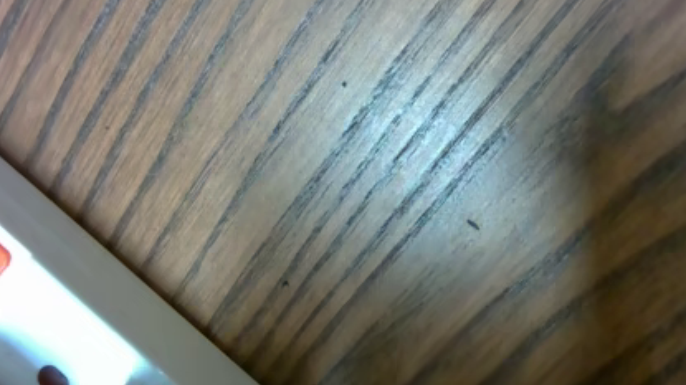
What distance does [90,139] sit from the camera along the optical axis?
12.6 centimetres

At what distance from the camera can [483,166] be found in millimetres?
97

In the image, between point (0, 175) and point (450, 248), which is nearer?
point (450, 248)

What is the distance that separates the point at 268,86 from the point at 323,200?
0.025m

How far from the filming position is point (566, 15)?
90 millimetres

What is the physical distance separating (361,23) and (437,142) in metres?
0.026

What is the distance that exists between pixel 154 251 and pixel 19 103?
0.155ft

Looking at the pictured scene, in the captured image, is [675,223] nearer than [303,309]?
Yes

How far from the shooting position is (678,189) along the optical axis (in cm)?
8.6

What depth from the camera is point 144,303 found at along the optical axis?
4.60 inches

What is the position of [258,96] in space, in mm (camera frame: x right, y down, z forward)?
(-17, -19, 111)

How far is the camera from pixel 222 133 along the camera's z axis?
4.50 inches

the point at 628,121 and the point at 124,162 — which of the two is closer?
the point at 628,121

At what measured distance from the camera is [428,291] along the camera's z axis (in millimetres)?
103

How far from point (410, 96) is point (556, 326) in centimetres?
5.0

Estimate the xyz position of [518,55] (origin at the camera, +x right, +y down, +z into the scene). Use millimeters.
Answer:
(31, -24, 93)

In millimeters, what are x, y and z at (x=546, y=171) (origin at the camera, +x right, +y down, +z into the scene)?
(36, -4, 93)

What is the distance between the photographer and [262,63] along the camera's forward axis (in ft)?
0.361

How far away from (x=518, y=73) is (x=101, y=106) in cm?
8.8

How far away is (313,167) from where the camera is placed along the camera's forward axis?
108mm
